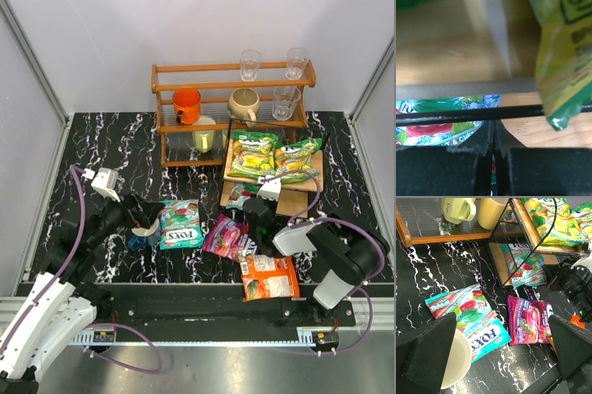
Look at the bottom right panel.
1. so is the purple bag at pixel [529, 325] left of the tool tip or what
no
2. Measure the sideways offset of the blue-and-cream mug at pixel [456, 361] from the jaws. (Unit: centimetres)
left: 6.8 centimetres
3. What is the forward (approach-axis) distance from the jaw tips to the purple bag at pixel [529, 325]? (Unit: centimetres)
around 13.3 centimetres
